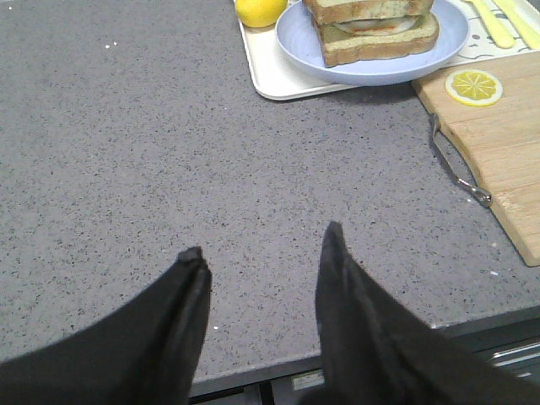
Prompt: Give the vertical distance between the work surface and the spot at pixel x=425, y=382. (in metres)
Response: 0.250

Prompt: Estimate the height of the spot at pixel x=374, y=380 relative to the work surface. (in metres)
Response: 0.235

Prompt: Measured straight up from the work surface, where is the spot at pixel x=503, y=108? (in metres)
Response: 0.015

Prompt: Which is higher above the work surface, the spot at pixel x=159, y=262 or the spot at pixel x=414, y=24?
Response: spot at pixel x=414, y=24

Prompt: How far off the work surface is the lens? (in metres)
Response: 0.321

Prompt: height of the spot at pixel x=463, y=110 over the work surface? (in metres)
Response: 0.016

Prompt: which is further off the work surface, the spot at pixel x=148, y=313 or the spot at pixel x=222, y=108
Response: spot at pixel x=148, y=313

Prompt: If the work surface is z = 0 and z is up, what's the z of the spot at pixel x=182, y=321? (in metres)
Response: 0.234

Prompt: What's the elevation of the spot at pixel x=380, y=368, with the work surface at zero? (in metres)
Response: 0.239

